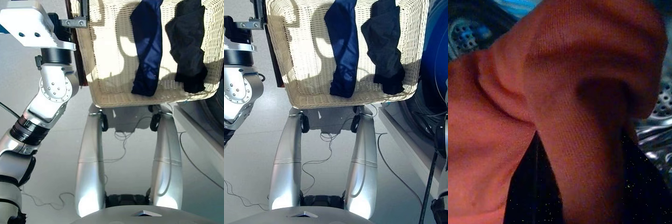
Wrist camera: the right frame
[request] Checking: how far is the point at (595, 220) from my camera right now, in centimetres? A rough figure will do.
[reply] 7 centimetres
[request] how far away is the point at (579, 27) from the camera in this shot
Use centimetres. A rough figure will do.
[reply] 8 centimetres
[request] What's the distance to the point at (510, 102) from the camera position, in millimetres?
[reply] 120 millimetres
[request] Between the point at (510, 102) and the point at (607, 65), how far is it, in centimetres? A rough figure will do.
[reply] 6 centimetres
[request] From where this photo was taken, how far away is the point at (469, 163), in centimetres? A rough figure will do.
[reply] 13 centimetres
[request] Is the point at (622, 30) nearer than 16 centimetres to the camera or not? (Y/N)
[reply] Y
